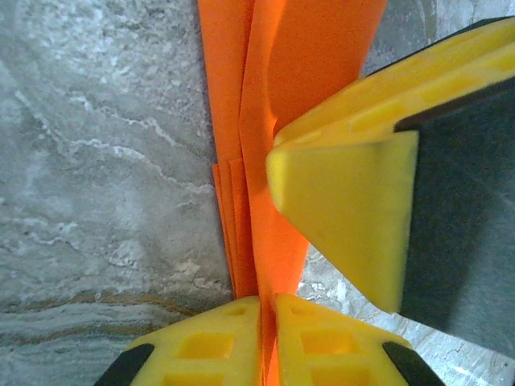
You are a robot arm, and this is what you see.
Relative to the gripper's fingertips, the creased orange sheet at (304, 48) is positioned one centimetre to the right, seven centimetres up and three centimetres forward.
